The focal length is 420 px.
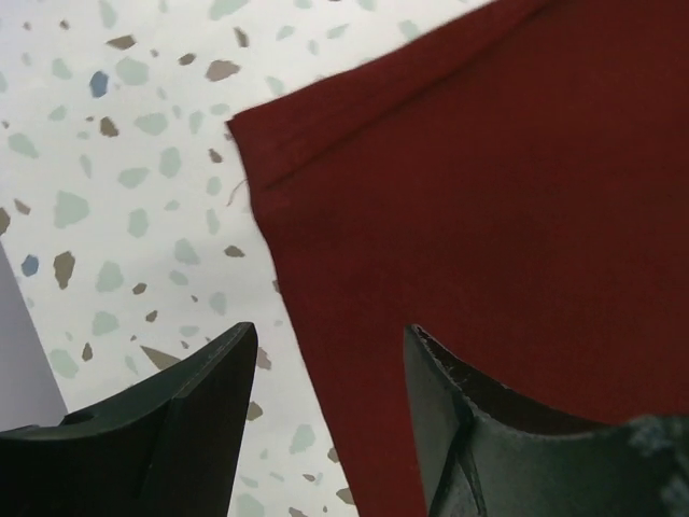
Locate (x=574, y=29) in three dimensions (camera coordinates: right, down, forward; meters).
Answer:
(0.119, -0.125, 0.222)

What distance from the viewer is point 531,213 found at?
24.1cm

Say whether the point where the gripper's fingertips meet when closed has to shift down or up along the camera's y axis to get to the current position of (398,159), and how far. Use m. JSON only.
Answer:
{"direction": "up", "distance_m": 0.084}

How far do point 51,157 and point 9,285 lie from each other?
0.317 ft

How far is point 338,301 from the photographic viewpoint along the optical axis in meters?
0.262

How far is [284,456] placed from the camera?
285 millimetres

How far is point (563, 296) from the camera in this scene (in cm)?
24.6

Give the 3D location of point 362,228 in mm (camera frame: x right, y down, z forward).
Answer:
(6, -20, 254)

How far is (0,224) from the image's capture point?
0.283 meters

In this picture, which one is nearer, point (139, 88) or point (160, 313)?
point (139, 88)

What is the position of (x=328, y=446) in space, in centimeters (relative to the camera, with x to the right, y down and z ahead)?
(-1.5, 12.3, 28.0)

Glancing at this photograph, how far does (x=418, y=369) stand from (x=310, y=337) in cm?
15.8

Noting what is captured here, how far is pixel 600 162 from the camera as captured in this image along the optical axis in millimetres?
231

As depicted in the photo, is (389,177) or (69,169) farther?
(69,169)

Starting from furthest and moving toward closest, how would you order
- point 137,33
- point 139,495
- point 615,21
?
point 137,33, point 615,21, point 139,495

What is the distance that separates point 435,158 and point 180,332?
0.651 ft

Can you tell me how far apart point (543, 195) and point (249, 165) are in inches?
6.85

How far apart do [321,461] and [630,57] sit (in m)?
0.303

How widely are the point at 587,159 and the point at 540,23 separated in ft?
0.256

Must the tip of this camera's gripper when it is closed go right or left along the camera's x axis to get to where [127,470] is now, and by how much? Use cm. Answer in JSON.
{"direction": "left", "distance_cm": 2.5}

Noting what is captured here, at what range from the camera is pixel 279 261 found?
264 mm

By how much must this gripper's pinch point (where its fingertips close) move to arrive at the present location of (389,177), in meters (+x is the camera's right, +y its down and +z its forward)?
(0.030, -0.074, 0.099)

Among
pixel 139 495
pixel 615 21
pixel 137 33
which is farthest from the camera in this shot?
pixel 137 33

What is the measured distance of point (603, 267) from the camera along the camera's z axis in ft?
0.788

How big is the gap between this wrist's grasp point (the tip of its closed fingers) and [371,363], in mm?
126

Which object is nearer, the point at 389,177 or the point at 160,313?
the point at 389,177

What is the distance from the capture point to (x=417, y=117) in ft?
0.786
